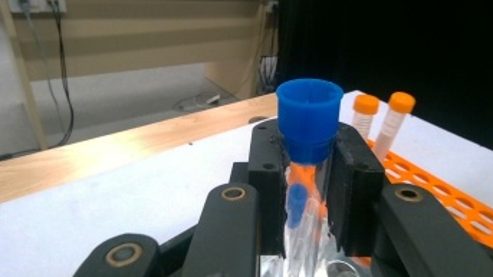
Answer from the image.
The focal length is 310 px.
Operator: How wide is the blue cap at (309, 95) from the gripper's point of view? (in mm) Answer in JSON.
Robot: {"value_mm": 17}
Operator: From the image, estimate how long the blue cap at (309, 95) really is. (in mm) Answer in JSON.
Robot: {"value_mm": 26}
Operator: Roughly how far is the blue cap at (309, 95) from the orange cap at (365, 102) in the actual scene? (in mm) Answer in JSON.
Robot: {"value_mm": 185}
